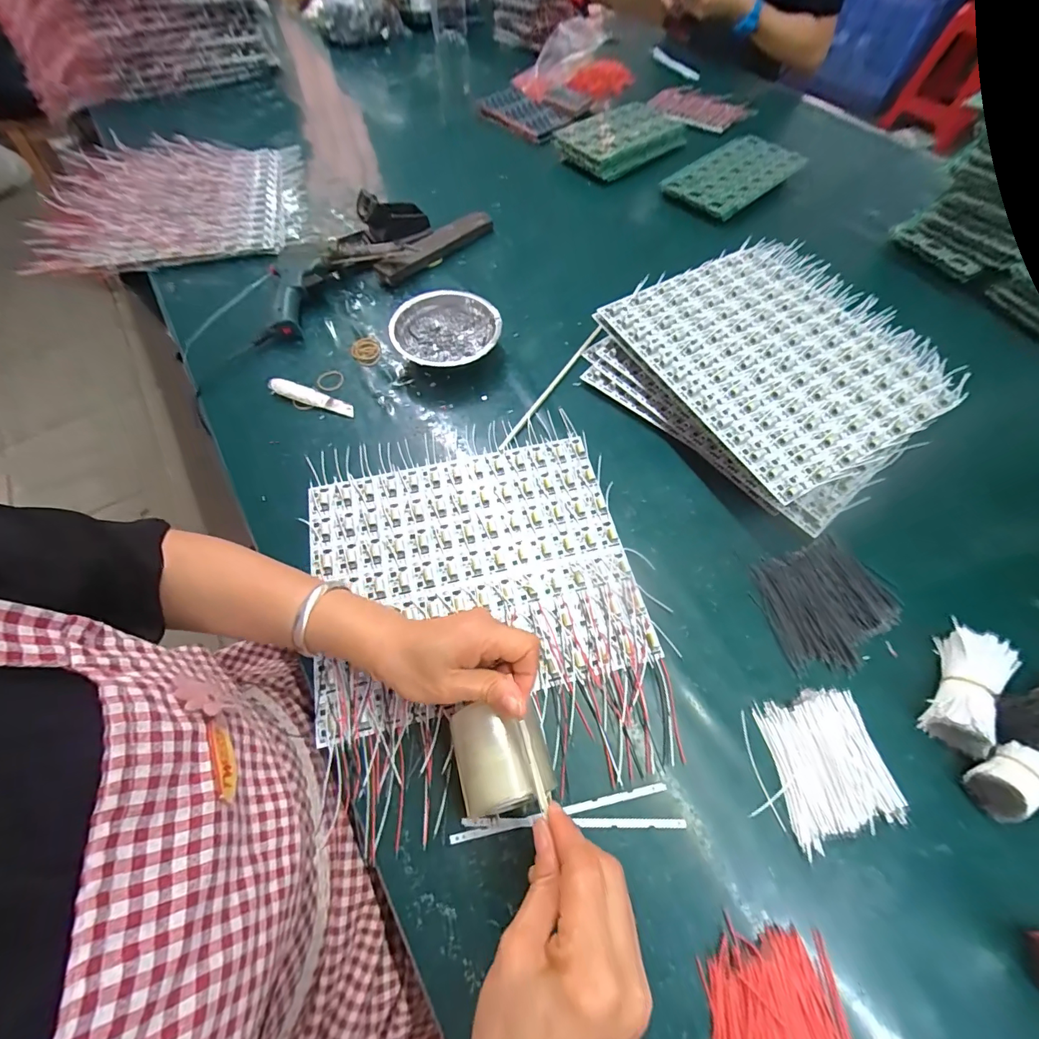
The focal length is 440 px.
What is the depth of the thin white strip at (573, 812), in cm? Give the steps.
Endpoints: (448, 835), (684, 820)
Physical size: about 17.4 cm
Apparent size = sqrt((684 - 448)^2 + (835 - 820)^2) = 236 px
Depth = focal length * physical size / apparent size = 440 * 17.4 / 236 = 32.4 cm
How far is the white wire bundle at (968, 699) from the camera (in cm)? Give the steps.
Endpoints: (987, 632), (951, 748)
Physical size: about 9.8 cm
Apparent size = sqrt((987 - 951)^2 + (748 - 632)^2) = 121 px
Depth = focal length * physical size / apparent size = 440 * 9.8 / 121 = 35.6 cm
